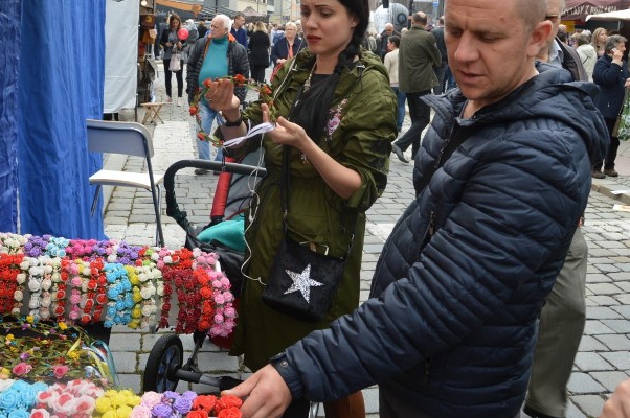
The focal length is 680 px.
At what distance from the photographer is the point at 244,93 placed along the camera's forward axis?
3.57m

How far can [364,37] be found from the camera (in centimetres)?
264

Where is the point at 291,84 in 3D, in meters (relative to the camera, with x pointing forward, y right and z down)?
(2.77, -0.10, -0.51)

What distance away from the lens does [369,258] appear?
20.6ft

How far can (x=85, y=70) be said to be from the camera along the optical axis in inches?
241

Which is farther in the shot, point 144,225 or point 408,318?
point 144,225

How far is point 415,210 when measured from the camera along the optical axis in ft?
6.03

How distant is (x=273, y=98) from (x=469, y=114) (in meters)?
1.06

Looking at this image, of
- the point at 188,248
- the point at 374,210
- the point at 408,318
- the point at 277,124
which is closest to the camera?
the point at 408,318

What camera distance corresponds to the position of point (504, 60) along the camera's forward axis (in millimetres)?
1620

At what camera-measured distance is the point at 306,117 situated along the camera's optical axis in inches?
100.0

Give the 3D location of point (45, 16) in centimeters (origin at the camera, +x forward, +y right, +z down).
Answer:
(419, -168, -120)

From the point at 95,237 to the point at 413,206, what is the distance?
4.65m

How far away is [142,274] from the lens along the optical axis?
2705 mm

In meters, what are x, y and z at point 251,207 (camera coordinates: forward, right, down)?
(2.78, -0.26, -0.01)

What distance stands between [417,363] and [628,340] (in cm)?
370

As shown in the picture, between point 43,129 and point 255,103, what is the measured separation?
2.10m

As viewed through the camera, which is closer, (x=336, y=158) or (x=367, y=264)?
(x=336, y=158)

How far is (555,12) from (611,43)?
25.7 feet

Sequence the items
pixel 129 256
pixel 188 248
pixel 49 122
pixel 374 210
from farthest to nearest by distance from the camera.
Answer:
pixel 374 210
pixel 49 122
pixel 188 248
pixel 129 256

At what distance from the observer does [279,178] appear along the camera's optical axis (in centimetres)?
262

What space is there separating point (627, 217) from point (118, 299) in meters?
7.33

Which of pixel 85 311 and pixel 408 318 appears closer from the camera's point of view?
pixel 408 318
